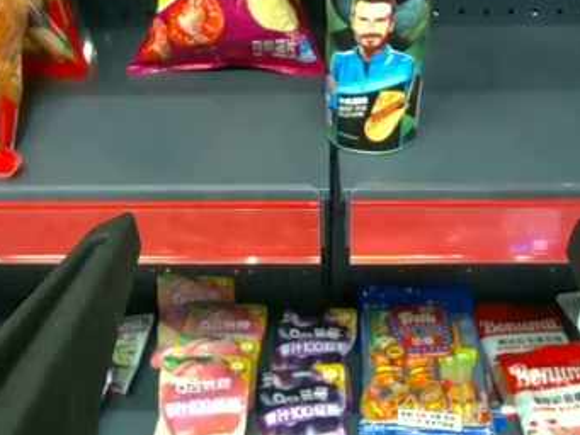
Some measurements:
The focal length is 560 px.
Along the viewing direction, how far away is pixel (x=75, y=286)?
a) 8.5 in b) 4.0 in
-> b
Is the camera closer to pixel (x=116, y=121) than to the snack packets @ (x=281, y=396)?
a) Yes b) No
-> a
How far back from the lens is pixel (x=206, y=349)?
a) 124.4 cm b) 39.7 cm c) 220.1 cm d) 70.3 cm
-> d
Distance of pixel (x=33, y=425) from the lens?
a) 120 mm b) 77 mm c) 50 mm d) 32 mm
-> b
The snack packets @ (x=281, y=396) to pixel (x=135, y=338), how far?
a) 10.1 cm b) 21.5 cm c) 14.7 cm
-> b
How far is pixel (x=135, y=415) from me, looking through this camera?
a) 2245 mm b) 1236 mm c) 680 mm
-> c
